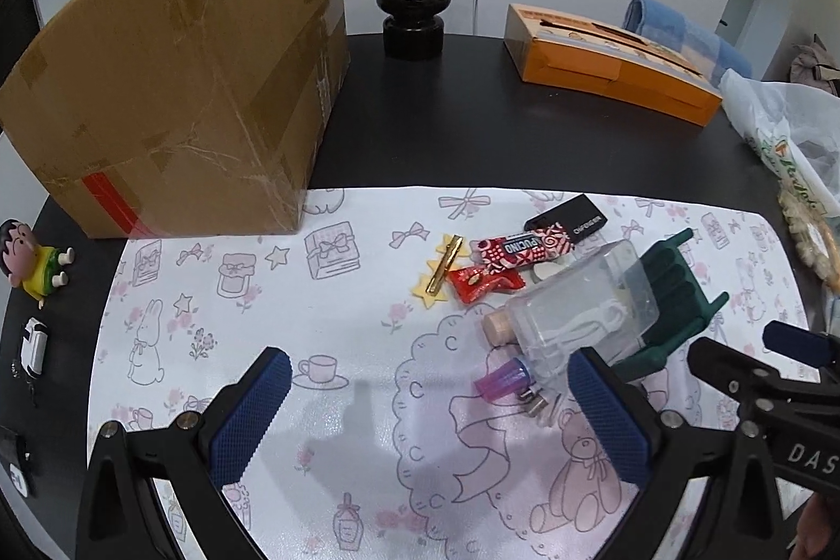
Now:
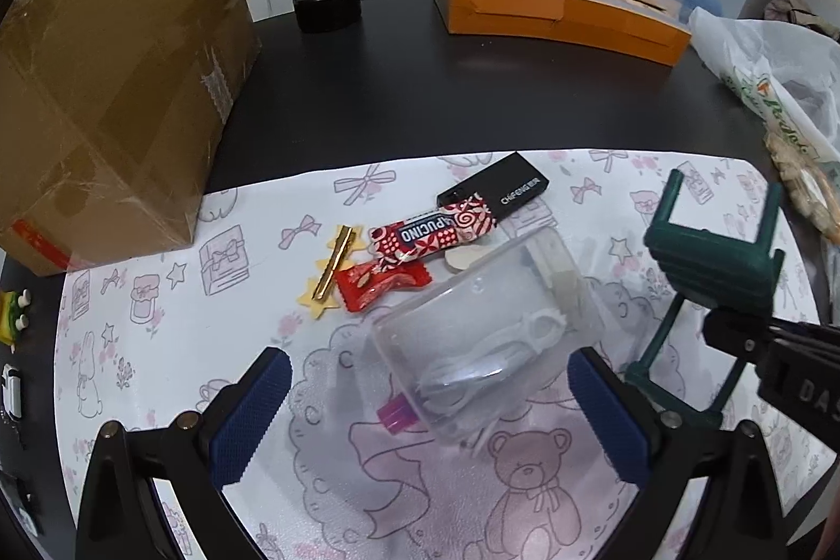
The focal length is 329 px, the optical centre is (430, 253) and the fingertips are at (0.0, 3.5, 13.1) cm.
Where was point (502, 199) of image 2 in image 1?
[574, 230]
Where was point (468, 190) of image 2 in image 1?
[550, 220]
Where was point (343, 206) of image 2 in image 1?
[447, 219]
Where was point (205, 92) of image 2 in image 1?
[317, 95]
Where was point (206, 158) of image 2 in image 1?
[312, 156]
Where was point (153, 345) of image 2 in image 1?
[245, 319]
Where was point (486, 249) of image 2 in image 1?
[563, 266]
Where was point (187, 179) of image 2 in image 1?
[302, 172]
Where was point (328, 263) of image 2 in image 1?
[439, 264]
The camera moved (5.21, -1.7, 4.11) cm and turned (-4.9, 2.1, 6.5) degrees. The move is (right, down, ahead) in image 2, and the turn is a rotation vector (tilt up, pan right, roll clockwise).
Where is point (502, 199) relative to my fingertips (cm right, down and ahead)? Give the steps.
Match in image 1: (574, 230)
Lens distortion: too large to triangulate
Depth by eye ≈ 18.4 cm
Right of the camera ≈ 4.2 cm
Down from the camera ≈ -3.1 cm
From the fingertips = (right, down, depth) − fingertips = (4.2, -3.1, 18.4) − (0.0, 3.5, 13.1) = (4.2, -6.6, 5.3) cm
Between the fingers? no
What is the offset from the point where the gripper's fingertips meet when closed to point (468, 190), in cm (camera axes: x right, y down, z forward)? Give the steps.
Match in image 1: (550, 220)
Lens distortion: too large to triangulate
Depth by eye ≈ 18.5 cm
Right of the camera = (x − centre x) × depth / focal length = (468 − 430) × 18.5 / 329 = 2.1 cm
Down from the camera = (y − centre y) × depth / focal length = (190 − 253) × 18.5 / 329 = -3.5 cm
From the fingertips = (right, down, depth) − fingertips = (2.1, -3.5, 18.5) − (0.0, 3.5, 13.1) = (2.1, -7.0, 5.4) cm
Between the fingers? no
